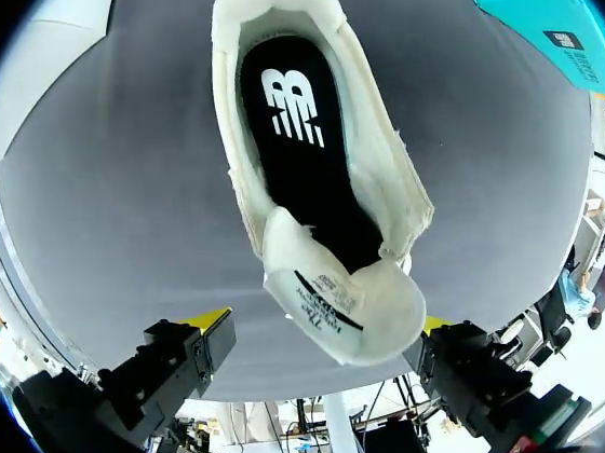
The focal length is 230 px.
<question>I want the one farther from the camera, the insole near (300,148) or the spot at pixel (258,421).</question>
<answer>the spot at pixel (258,421)</answer>
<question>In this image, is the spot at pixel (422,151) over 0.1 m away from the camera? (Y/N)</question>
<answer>Y</answer>
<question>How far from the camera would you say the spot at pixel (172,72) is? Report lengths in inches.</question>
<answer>5.2 in</answer>
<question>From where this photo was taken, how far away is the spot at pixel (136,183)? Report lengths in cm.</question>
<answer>17.2 cm</answer>
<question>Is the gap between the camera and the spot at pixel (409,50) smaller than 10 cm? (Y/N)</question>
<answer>N</answer>
